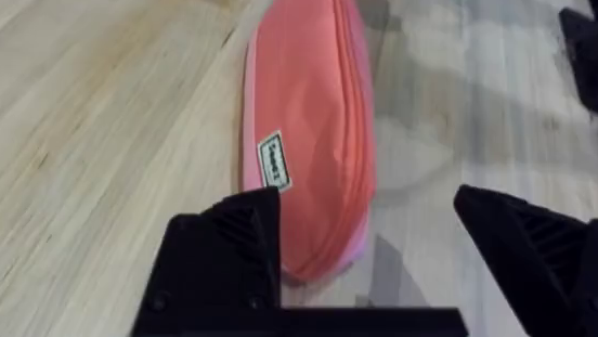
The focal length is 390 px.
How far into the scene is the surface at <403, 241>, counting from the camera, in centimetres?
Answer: 28.7 cm, roughly.
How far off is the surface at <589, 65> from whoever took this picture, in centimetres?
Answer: Looks like 49.9 cm.
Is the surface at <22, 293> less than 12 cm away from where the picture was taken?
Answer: no
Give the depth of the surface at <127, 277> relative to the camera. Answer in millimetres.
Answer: About 211 mm from the camera.
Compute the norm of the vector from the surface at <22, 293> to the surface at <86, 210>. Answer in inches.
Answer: Roughly 2.0 in.
